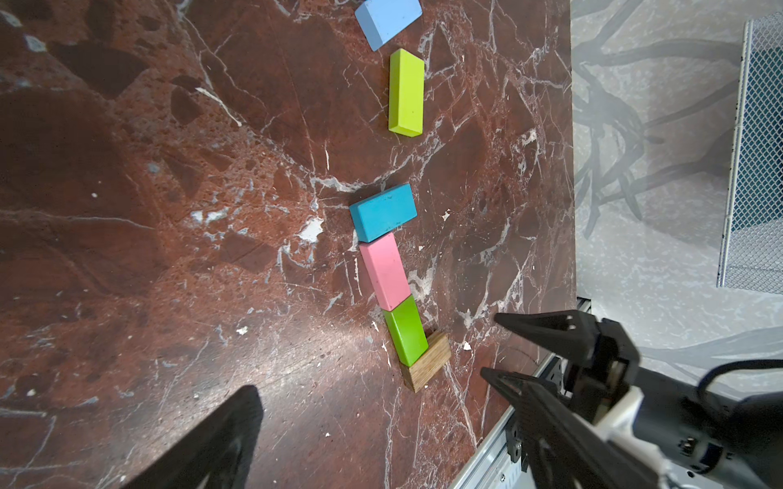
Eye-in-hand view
**Question:** To grab the green block at (403, 321), do I steer left or right?
**Answer:** right

**Question:** gripper to the light blue block at (381, 212) move?? left right up down fwd back
Give it in millimeters. Count right and up and forward as positive.
**Answer:** [-7, +5, +154]

**Question:** How far in the gripper's pointing direction does the pink block at (379, 252) lie beyond the fingertips, in millimeters?
**Answer:** 140

**Question:** how far forward along the tool axis is the green block at (403, 321) relative to the finger tips
Give it in millimeters.
**Answer:** 133

